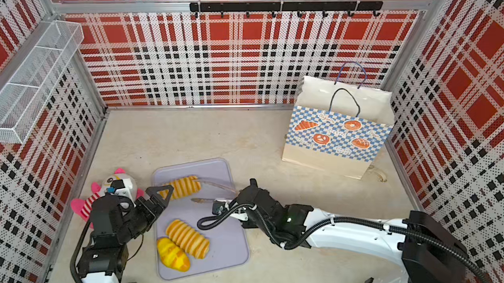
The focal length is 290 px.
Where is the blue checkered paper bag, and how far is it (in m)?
(338, 125), 0.865 m
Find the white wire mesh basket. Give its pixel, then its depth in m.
(10, 118), 0.692 m
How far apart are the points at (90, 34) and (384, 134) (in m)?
1.003
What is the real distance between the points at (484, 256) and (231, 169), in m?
0.738
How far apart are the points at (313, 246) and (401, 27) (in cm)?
83.6
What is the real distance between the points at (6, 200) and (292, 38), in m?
0.996
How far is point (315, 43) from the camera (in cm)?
105.6
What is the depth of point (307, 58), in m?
1.111
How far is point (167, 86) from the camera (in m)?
1.207
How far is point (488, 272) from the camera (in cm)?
74.7
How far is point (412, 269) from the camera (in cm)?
43.0
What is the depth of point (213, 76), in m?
1.178
